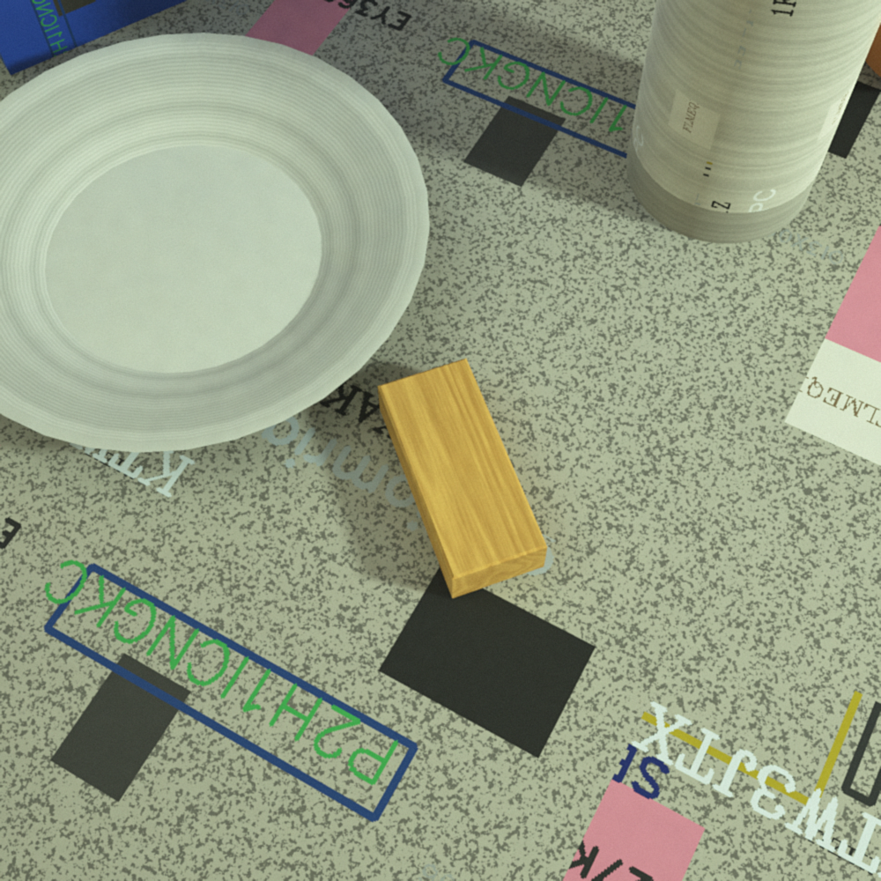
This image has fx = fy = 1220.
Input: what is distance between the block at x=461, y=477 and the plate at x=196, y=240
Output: ~11.4 cm.
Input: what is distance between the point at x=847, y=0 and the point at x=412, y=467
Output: ~15.2 cm.
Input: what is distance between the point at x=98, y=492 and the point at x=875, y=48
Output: ~26.5 cm.
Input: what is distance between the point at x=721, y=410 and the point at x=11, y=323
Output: ~20.0 cm.
